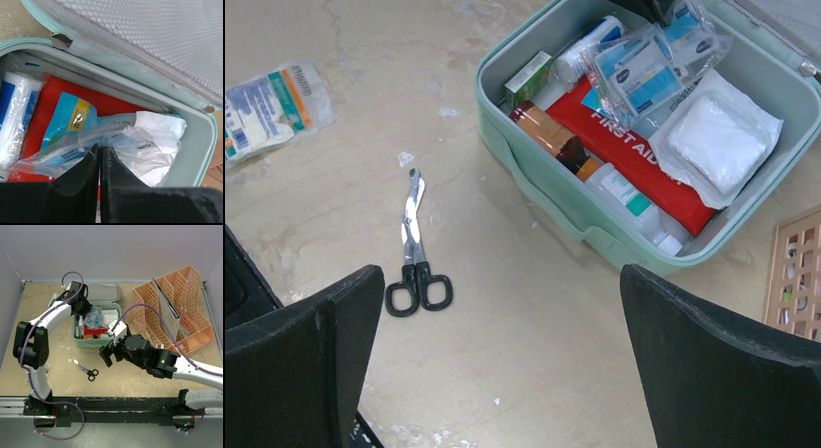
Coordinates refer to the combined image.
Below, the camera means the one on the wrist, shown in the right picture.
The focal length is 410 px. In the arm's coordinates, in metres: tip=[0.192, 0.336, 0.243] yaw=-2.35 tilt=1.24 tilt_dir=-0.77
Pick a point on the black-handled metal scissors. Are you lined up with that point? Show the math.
Black-handled metal scissors: pixel (412, 245)
Going straight down, the gripper lands at: (509, 332)
Gap right in the picture: about -0.094 m
Gap up in the picture: about 0.083 m
Picture right, in the arm's axes = (cos(yaw), sin(yaw)) = (cos(-2.35), sin(-2.35)) = (-0.703, -0.711)
Picture up, in the arm's axes = (-sin(yaw), cos(yaw)) = (0.711, -0.703)
Move = gap right * picture right + gap up * picture up = -0.094 * (-0.703, -0.711) + 0.083 * (0.711, -0.703) = (0.125, 0.008) m
New position = tip + move = (0.192, 0.336) + (0.125, 0.008) = (0.317, 0.344) m
Length of the move = sqrt(0.125^2 + 0.008^2) = 0.125 m
Lined up (within 0.02 m)? 0.125 >= 0.02, so no
